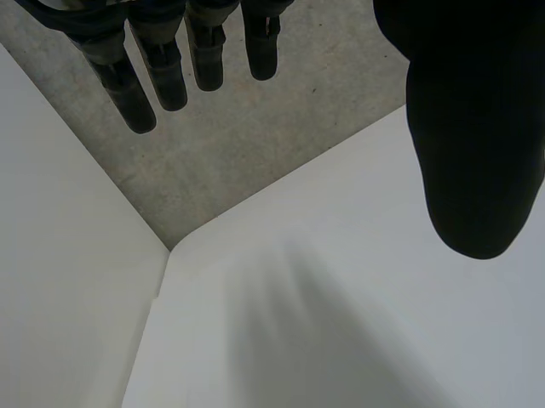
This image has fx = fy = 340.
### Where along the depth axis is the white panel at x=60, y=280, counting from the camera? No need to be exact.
roughly 34 cm

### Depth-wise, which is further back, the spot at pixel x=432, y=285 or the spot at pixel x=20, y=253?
the spot at pixel x=20, y=253

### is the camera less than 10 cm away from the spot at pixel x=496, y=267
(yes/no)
no

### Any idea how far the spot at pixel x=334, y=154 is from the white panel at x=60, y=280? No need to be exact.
roughly 42 cm

